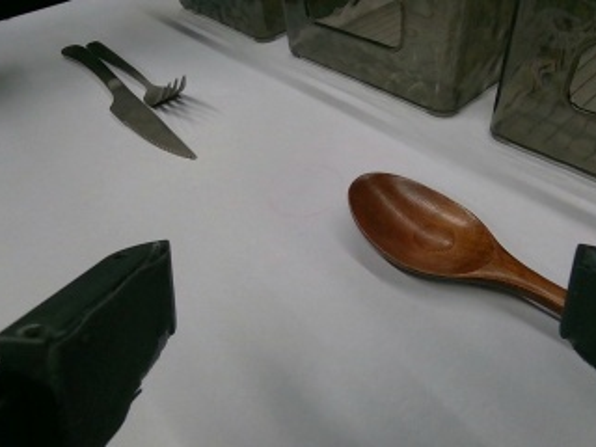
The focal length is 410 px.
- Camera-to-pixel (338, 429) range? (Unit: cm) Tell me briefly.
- Roughly 12.7 centimeters.
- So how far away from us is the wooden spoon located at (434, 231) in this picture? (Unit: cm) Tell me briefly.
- Depth: 15.8 centimeters.
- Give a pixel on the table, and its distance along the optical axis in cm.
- (369, 317), 15.1 centimeters
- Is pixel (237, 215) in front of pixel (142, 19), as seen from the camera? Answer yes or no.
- yes
